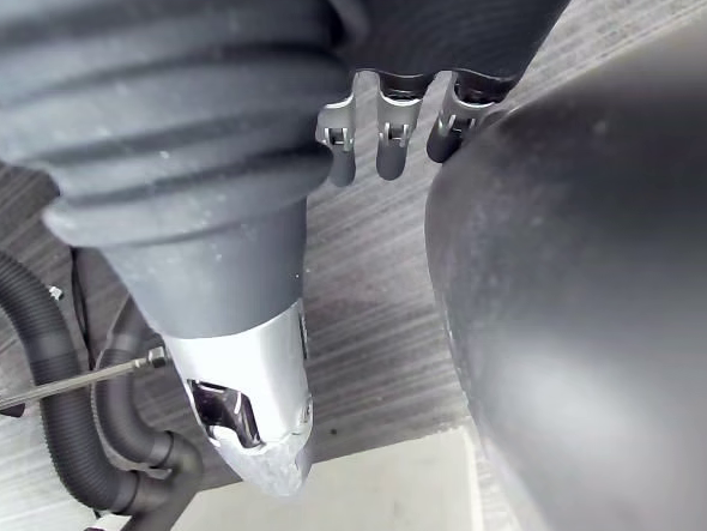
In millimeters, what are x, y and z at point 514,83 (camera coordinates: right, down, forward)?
(42, -47, 97)

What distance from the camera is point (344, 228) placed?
26.43 inches

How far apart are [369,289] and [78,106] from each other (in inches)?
25.90

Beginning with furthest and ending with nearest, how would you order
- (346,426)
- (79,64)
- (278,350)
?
(346,426)
(278,350)
(79,64)

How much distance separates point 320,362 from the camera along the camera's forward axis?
2.415ft

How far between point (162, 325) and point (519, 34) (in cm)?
7.8

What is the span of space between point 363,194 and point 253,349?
0.621 meters

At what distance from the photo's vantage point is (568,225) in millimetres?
44

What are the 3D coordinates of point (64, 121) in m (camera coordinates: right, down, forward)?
(-0.025, -0.012, 0.031)

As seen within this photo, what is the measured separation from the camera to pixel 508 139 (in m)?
0.088

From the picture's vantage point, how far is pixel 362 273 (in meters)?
0.681

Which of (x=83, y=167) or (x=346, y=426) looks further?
(x=346, y=426)

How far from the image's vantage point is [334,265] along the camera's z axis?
688mm

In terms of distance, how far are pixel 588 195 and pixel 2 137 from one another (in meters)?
0.060

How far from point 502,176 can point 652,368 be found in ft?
0.178

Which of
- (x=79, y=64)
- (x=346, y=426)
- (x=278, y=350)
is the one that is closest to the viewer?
(x=79, y=64)

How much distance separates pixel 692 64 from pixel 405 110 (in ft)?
0.302

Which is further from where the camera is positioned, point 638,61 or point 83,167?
point 638,61

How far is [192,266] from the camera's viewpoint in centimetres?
4.1

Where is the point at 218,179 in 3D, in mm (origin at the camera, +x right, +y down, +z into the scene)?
(-14, -9, 37)

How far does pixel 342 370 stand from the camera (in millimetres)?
730

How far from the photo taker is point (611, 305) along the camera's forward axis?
0.116 feet
